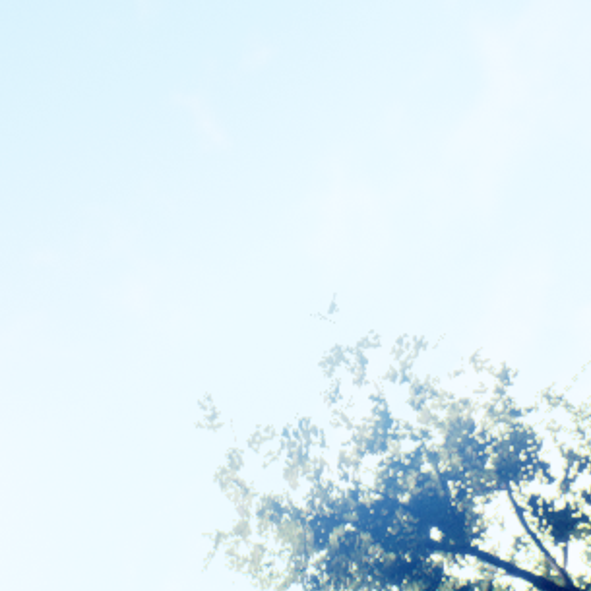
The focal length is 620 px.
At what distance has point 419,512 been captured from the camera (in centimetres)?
2467

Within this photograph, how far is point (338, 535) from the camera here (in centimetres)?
2454

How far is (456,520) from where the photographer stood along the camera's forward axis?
21358 millimetres

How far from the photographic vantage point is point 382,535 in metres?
21.5

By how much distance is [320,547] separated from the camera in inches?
945

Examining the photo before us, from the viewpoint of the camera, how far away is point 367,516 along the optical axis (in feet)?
77.0

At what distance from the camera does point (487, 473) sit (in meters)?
27.8

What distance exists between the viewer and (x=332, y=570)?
25.3 meters
